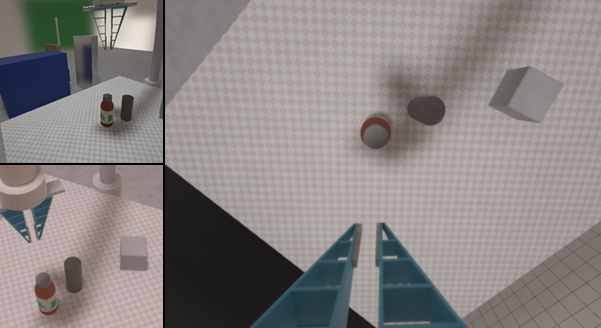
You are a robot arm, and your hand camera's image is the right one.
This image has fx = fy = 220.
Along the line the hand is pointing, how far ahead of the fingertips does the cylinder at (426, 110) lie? Something like 177 mm.
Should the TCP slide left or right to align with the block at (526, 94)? I'm going with right.
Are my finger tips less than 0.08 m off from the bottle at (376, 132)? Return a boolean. false
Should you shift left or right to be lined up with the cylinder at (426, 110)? Right, I think.
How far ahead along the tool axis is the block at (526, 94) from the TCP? It's 210 mm.
